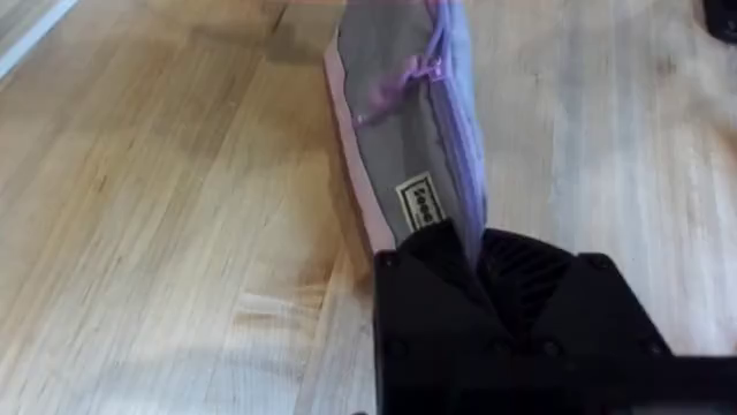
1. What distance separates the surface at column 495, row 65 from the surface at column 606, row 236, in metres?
Roughly 0.159 m.
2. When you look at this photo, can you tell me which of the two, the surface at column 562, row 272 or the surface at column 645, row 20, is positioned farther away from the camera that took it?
The surface at column 645, row 20.
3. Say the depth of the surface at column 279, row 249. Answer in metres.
Roughly 0.255 m.
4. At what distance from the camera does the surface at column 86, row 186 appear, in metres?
Roughly 0.249 m.
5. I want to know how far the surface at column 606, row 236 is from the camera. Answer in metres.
Roughly 0.300 m.
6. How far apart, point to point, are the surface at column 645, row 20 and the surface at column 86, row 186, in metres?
Roughly 0.486 m.
